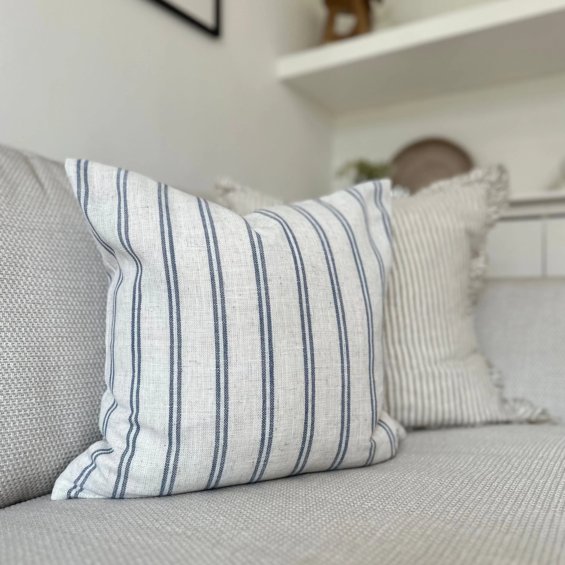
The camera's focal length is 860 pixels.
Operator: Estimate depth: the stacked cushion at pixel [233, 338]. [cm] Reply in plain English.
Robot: From the viewpoint of this photo, the stacked cushion at pixel [233, 338] is 113.7 cm away.
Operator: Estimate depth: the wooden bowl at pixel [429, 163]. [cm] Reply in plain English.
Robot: From the viewpoint of this photo, the wooden bowl at pixel [429, 163] is 280.1 cm away.
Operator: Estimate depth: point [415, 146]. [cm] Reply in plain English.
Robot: From the viewpoint of this photo, point [415, 146] is 283.5 cm away.
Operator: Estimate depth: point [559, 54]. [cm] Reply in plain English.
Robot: From the viewpoint of this photo, point [559, 54] is 242.7 cm away.
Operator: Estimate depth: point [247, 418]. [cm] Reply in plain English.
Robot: From the viewpoint of this photo, point [247, 418] is 112.4 cm away.
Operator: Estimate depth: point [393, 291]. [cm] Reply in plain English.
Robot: From the viewpoint of this photo, point [393, 291] is 151.6 cm away.
